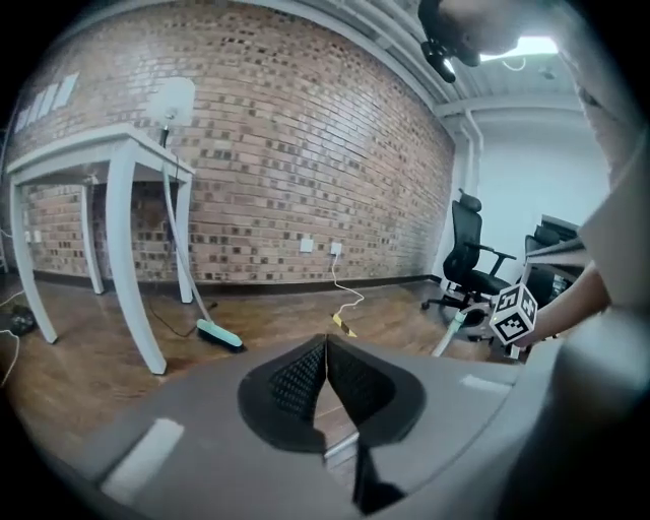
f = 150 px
What's the camera's distance to pixel (315, 267)?
That's 118.7 cm.

Find the distance between pixel (270, 281) and the camera.
104.4 cm from the camera.

What's the range from the camera to pixel (226, 159)?
69.0 cm, roughly.

